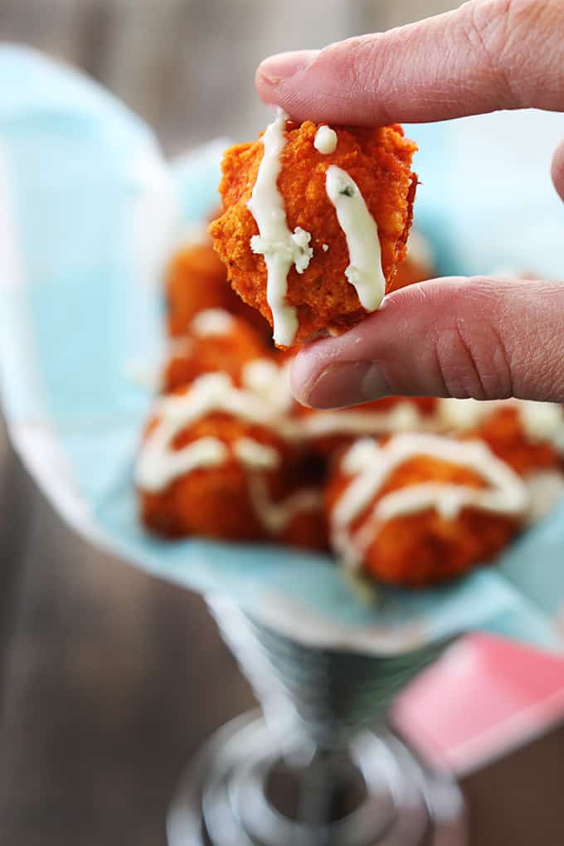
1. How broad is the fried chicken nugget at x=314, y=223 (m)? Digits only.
0.031
